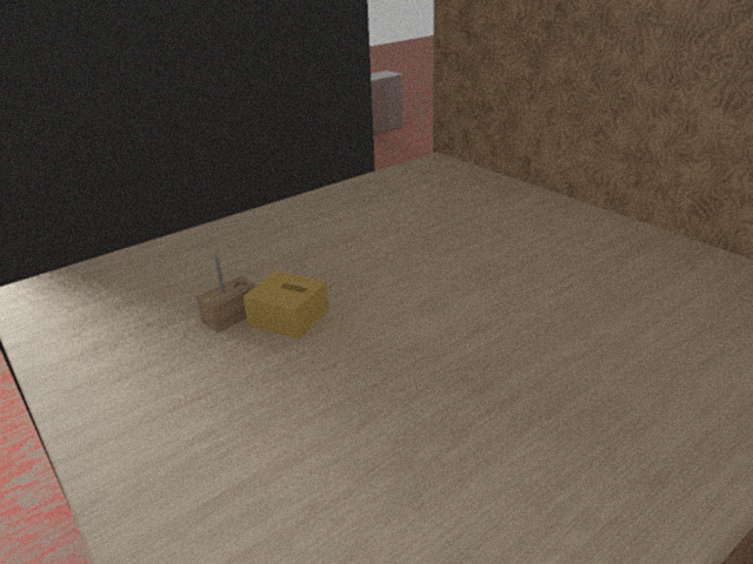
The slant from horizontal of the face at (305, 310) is 89 deg.
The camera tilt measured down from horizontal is 31 deg.
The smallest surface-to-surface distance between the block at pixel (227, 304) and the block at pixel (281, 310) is 0.5 cm.
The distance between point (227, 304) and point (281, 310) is 7.1 cm.
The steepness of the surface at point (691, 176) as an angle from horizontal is 90 deg.
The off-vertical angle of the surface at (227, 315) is 0 deg.
